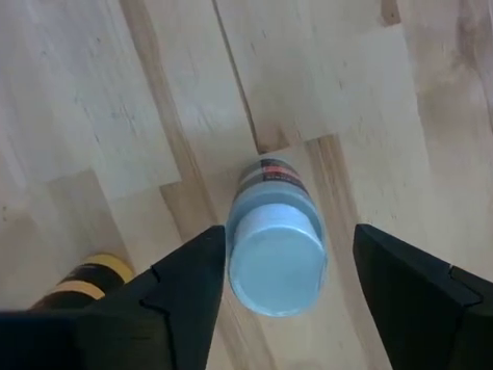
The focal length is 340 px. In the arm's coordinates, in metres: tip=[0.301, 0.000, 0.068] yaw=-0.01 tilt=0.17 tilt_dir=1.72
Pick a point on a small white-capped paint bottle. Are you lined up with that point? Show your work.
Small white-capped paint bottle: at (276, 246)
Spot straight below the gripper: (298, 242)
Offset right in the picture ≈ -0.007 m
Offset up in the picture ≈ 0.006 m
Picture right, in the arm's axes = (cos(yaw), sin(yaw)) = (cos(-0.01), sin(-0.01)) = (1.000, -0.010)
Picture up, in the arm's axes = (-sin(yaw), cos(yaw)) = (0.010, 1.000)
Move = offset right × picture right + offset up × picture up = -0.007 × (1.000, -0.010) + 0.006 × (0.010, 1.000) = (-0.007, 0.006) m
New position = tip + move = (0.301, 0.000) + (-0.007, 0.006) = (0.294, 0.006) m
Length of the move = √((-0.007)² + 0.006²) = 0.009 m
Lined up (within 0.02 m)? 0.009 < 0.02, so yes
